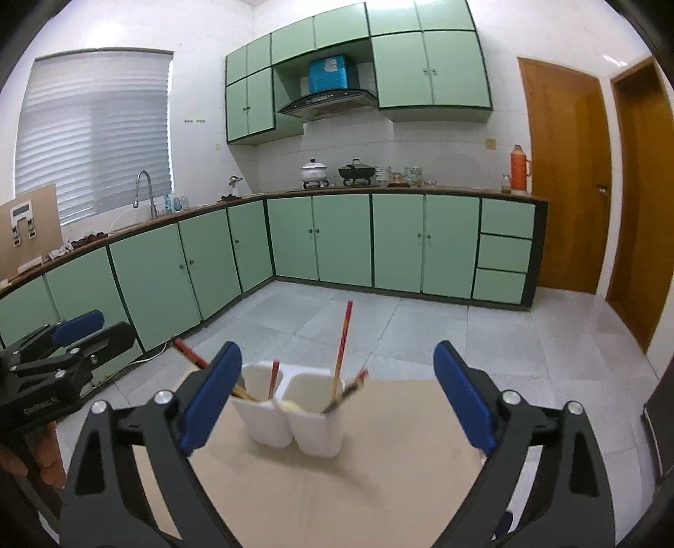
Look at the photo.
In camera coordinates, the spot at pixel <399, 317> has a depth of one hundred sixty-one centimetres.
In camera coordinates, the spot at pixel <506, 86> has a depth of one hundred thirty-one centimetres.
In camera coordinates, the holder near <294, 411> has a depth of twenty-seven centimetres.
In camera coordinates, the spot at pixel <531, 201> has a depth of one hundred twenty-one centimetres.
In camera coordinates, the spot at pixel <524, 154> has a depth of one hundred twenty-six centimetres.
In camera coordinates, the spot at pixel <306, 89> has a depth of two hundred four centimetres.
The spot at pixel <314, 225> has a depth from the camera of one hundred ninety-six centimetres.
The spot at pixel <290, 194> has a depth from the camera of one hundred ninety-five centimetres.
